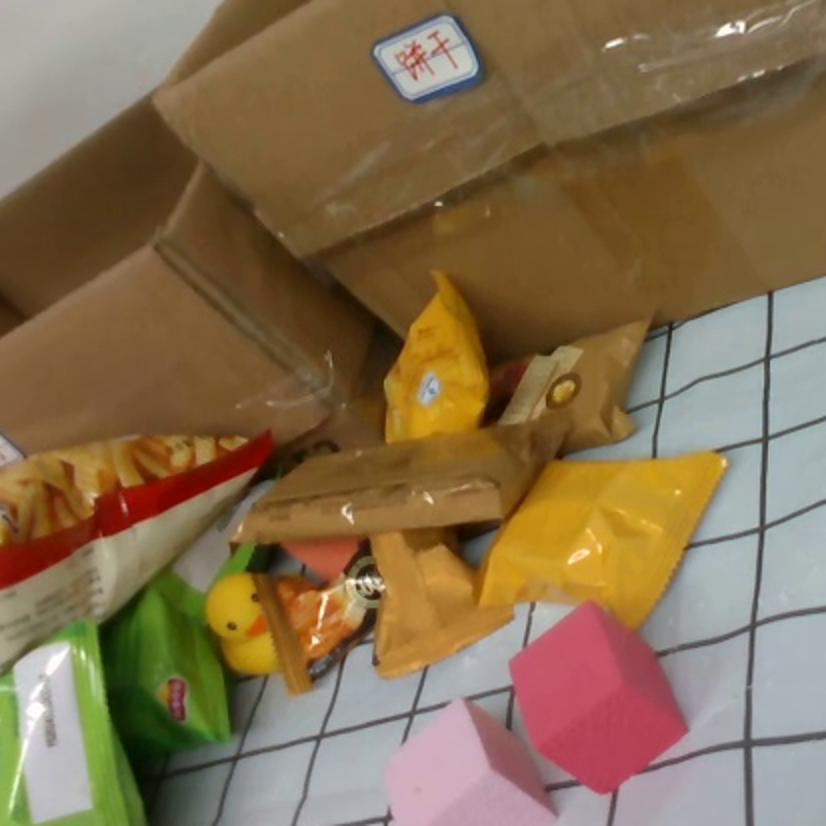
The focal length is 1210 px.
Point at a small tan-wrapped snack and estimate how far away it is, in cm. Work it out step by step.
Location: (429, 617)
Opposite edges: (442, 530), (444, 656)
Span in pixels = sqrt((444 - 442)^2 + (656 - 530)^2) = 126 px
True span ≈ 4.7 cm
Distance from the camera = focal length * true span / span in pixels = 1210 * 4.7 / 126 = 45.1 cm
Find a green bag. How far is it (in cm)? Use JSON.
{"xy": [51, 799], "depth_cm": 42.6}
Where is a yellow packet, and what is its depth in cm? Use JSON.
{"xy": [603, 529], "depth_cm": 41.4}
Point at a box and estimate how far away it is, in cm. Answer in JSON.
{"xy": [713, 107], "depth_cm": 40.5}
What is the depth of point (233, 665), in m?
0.51
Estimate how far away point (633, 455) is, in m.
0.47
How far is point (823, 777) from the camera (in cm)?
33.8
